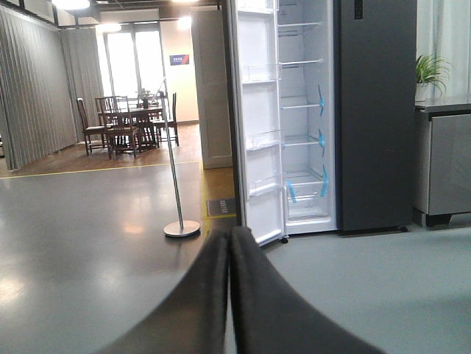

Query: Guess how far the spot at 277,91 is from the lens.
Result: 7.1 feet.
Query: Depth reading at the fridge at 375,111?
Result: 7.5 feet.
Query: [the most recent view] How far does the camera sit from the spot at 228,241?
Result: 0.3 feet.
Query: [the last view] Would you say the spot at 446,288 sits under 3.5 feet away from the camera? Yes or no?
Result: No.
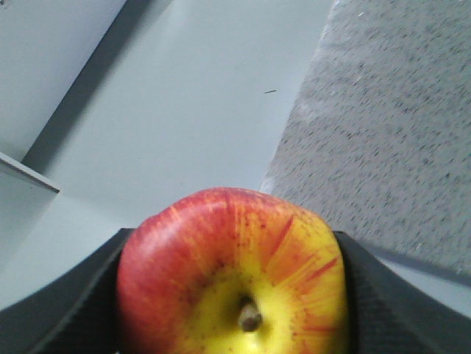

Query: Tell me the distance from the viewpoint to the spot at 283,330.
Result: 0.3 feet.
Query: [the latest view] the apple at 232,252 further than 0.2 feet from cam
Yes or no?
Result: Yes.
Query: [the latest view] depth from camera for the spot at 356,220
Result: 0.9 feet.
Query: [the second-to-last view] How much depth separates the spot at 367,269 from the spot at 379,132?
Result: 1.1 feet.
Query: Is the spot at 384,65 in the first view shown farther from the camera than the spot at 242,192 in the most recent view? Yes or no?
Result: Yes.
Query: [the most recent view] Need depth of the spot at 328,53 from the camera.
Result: 1.2 feet.
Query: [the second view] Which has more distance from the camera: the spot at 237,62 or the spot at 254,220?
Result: The spot at 237,62.
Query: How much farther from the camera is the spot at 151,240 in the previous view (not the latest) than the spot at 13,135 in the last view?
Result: 3.2 feet.
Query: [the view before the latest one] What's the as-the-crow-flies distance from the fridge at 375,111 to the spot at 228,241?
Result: 7.8 feet.
